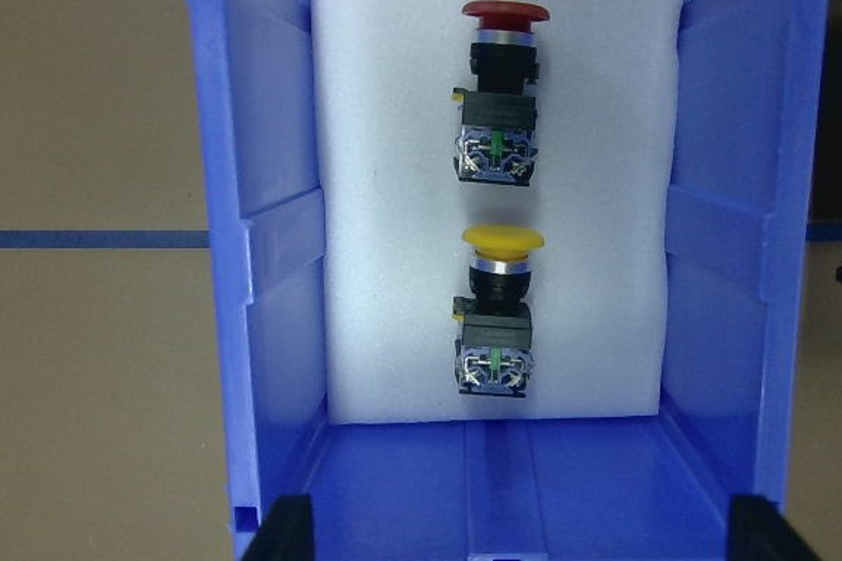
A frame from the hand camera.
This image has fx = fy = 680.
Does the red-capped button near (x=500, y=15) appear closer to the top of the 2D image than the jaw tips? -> yes
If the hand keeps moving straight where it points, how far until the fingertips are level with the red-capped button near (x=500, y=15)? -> 144 mm
